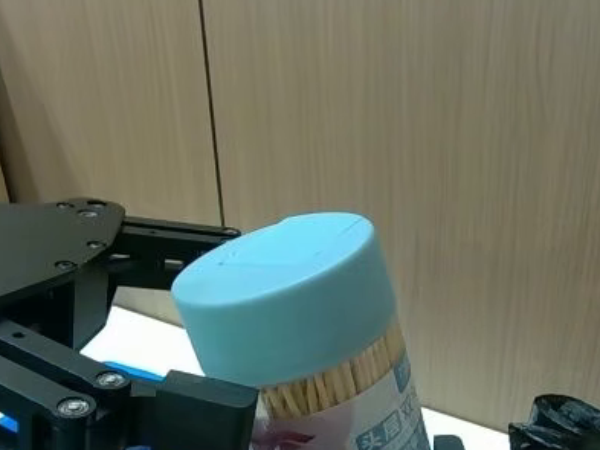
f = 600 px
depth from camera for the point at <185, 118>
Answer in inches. About 26.8 in
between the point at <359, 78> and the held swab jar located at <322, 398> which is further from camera The point at <359, 78>
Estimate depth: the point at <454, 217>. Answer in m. About 0.525 m
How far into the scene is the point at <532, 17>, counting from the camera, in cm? About 44.5 cm
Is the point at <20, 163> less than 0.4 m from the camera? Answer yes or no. No
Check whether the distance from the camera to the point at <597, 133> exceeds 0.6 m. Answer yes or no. No
